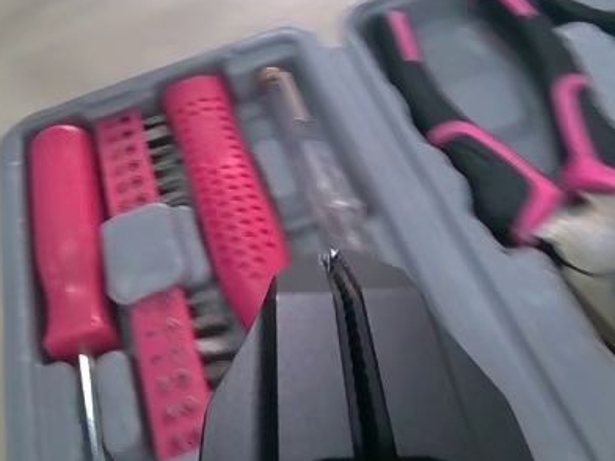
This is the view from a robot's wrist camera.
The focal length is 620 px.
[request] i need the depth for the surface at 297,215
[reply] Approx. 0.188 m
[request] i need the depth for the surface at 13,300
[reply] Approx. 0.180 m
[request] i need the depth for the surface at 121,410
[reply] Approx. 0.160 m
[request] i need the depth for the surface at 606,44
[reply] Approx. 0.207 m
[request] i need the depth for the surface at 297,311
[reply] Approx. 0.073 m
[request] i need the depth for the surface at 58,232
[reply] Approx. 0.190 m
